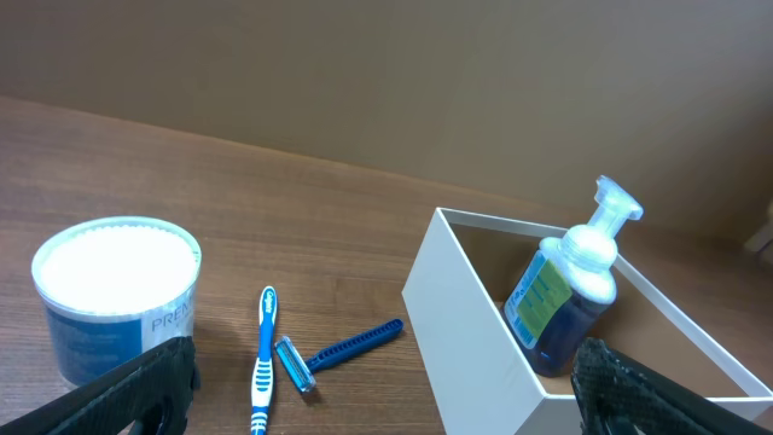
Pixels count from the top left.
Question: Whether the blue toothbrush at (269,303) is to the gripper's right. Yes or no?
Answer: No

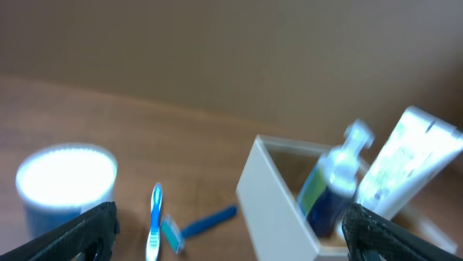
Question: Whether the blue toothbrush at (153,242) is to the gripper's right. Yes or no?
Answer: No

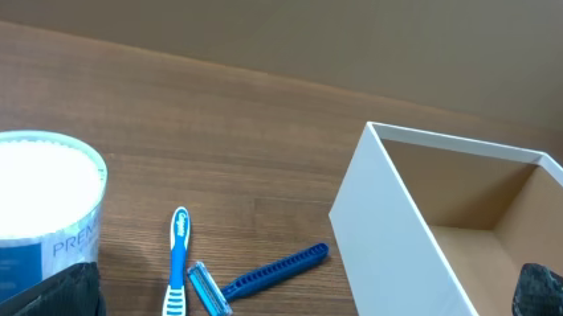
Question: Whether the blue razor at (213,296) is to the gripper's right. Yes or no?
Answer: No

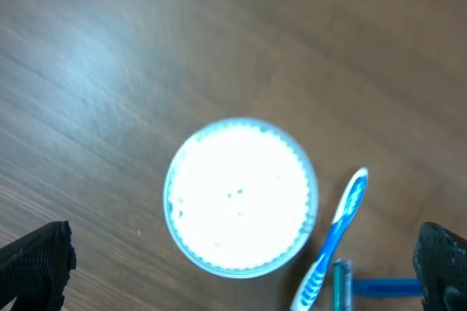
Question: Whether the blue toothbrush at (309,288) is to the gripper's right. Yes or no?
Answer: Yes

